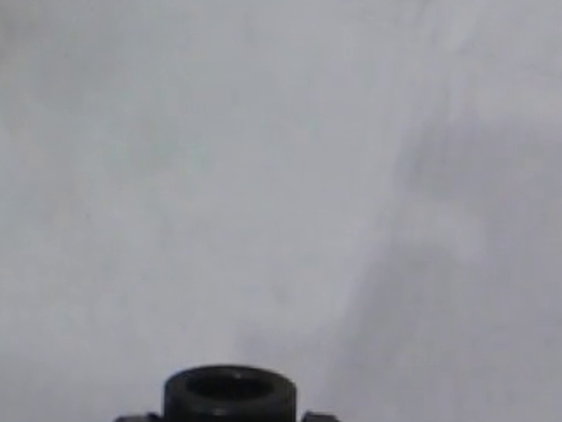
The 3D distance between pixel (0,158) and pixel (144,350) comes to 91 millimetres.
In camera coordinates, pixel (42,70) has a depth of 326 millimetres.
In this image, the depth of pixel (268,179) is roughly 333 millimetres.
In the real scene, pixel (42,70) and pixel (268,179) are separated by 98 millimetres, point to point.
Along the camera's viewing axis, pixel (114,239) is 318 millimetres out.
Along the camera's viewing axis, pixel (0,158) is 317 millimetres out.
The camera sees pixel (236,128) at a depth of 335 millimetres.
